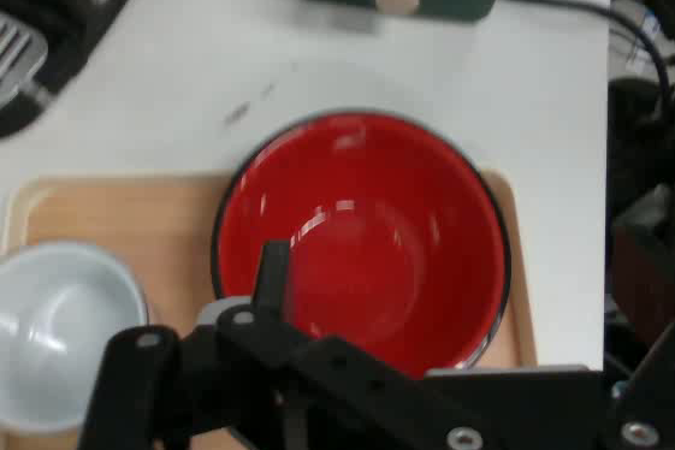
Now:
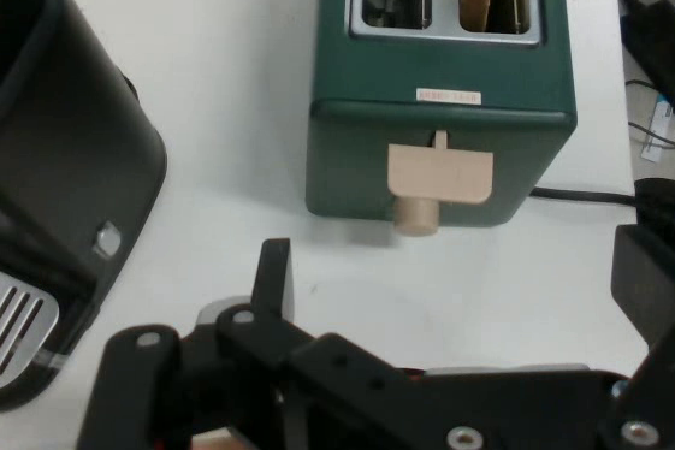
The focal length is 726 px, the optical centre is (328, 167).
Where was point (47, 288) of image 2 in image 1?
[37, 26]
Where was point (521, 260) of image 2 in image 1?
[495, 56]
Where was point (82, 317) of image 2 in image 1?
[69, 62]
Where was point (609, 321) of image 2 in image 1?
[571, 116]
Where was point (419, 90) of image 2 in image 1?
out of view
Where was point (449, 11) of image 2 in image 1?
out of view
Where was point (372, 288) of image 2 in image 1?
[350, 68]
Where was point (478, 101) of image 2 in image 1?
out of view
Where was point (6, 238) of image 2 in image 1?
out of view
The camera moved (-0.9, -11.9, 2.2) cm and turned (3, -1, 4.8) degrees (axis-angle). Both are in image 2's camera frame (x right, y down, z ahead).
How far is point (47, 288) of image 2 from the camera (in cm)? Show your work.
Match in image 1: (37, 26)
Lens distortion: small
With the camera's turn undone = (37, 26) rotated by (-3, 1, -4.8) degrees = (45, 90)
Parallax in y = 90 - 288 = -198 px
Pixels from centre = 90 - 167 = -77 px
Depth = (focal length * move down - pixels from centre * move ahead) / parallax = (726 * (-11.9) - (-77) * 2.2) / (-198) = (-8639.4 - (-169.4)) / (-198) = -8470 / (-198) = 42.8 cm
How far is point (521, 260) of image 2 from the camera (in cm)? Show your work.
Match in image 1: (495, 56)
Lens distortion: small
With the camera's turn undone = (495, 56) rotated by (-3, 1, -4.8) degrees = (499, 80)
Parallax in y = 80 - 260 = -180 px
Pixels from centre = 80 - 167 = -87 px
Depth = (focal length * move down - pixels from centre * move ahead) / parallax = (726 * (-11.9) - (-87) * 2.2) / (-180) = (-8639.4 - (-191.4)) / (-180) = -8448 / (-180) = 46.9 cm
